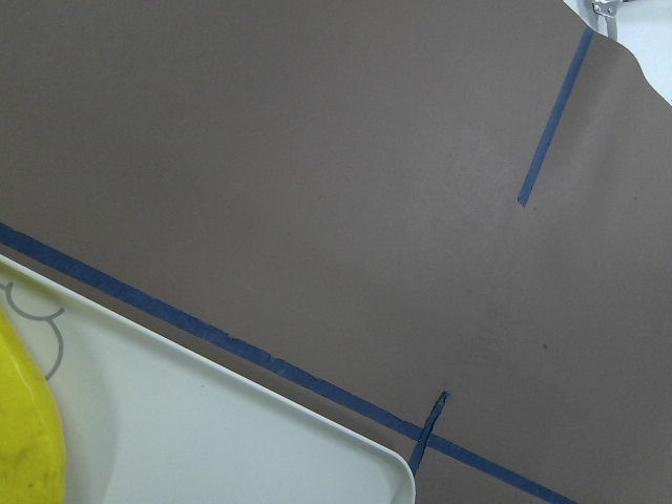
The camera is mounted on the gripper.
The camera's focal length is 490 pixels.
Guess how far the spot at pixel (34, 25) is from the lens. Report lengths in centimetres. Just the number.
28.1

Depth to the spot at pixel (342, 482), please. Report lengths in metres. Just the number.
0.337

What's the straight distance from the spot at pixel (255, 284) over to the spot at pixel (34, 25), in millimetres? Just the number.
200

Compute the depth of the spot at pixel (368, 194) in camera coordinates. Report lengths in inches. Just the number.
14.1

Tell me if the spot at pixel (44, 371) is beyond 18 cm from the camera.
Yes.

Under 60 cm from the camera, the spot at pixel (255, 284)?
Yes.

